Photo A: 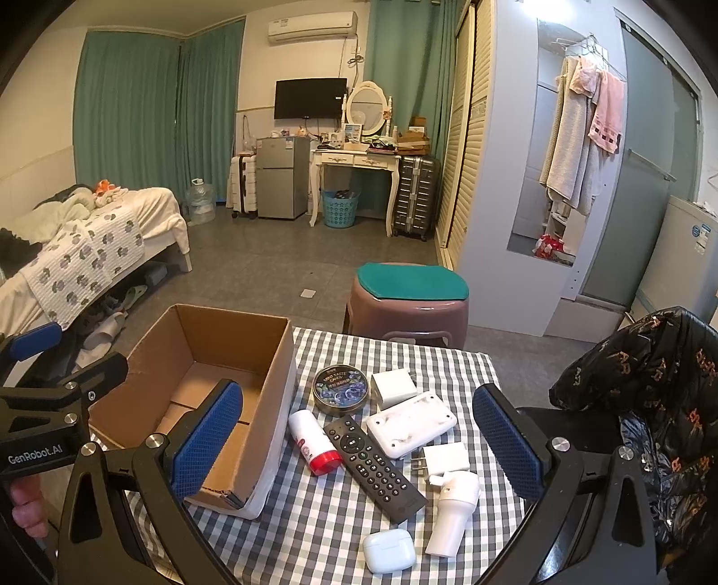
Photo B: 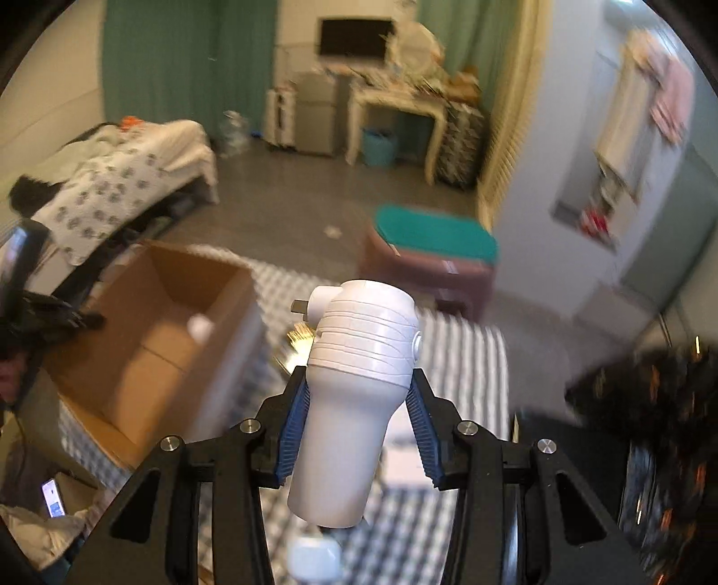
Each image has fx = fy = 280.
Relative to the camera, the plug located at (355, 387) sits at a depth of 9 centimeters.
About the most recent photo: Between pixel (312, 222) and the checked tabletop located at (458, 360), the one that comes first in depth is the checked tabletop located at (458, 360).
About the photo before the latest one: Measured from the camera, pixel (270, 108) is 232 centimeters away.
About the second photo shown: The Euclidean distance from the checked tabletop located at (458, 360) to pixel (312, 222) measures 134 centimeters.
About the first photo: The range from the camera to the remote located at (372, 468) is 27 centimeters.
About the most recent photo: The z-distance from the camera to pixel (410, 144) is 226 centimeters.
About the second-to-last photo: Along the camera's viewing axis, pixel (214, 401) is 9 centimeters out.
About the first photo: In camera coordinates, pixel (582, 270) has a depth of 110 centimeters.
